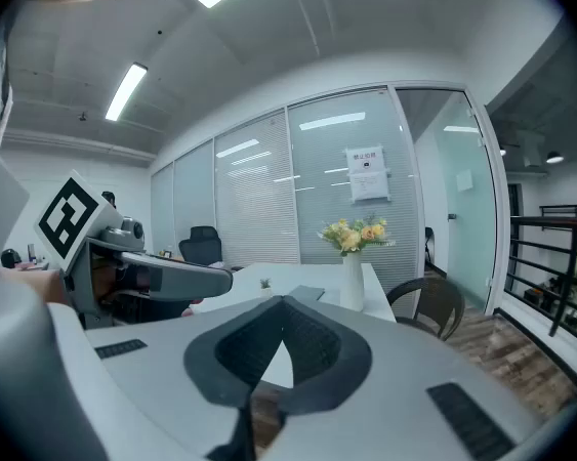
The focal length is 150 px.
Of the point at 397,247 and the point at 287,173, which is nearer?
the point at 397,247

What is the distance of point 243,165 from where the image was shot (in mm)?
1573

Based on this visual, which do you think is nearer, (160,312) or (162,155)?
(160,312)

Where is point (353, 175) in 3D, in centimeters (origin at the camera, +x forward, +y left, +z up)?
(121.4, -55.3, 46.2)

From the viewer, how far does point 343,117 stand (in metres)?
1.177

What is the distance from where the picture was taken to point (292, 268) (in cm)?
115.0

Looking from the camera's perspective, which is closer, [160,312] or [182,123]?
[160,312]

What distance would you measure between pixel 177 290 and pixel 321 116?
5.452ft

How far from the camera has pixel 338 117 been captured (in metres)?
1.193

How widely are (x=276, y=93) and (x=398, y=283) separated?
2.290m

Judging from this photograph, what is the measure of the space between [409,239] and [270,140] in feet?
5.262

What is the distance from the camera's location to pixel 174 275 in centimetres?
10.0

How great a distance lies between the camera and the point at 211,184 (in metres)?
1.745

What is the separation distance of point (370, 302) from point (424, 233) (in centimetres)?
96.4

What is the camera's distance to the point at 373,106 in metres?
1.069

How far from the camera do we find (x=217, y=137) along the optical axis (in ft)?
5.490

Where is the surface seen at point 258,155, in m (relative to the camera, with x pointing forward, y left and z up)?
(1.499, 0.313, 0.791)

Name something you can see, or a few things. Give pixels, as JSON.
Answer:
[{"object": "brown chair", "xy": [427, 308]}]
